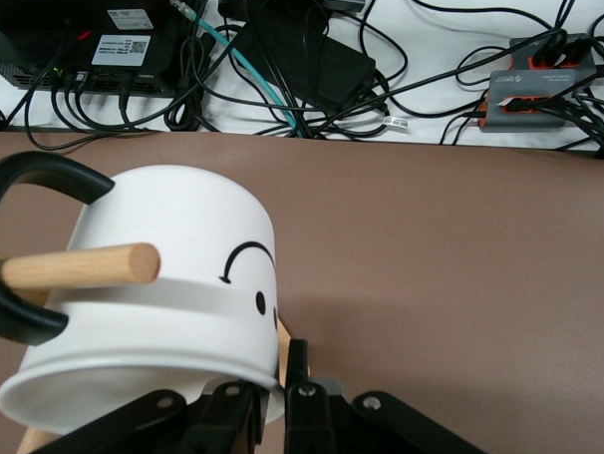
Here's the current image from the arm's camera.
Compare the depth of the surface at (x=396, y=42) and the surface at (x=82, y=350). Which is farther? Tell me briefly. The surface at (x=396, y=42) is further.
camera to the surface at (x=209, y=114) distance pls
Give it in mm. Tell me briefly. It's 531 millimeters away.
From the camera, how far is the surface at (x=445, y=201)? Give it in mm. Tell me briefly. 441 millimeters from the camera.
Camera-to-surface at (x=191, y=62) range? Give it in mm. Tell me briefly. Somewhere near 501 millimeters.
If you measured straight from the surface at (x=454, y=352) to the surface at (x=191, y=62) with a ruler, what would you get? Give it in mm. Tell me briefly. Roughly 465 millimeters.
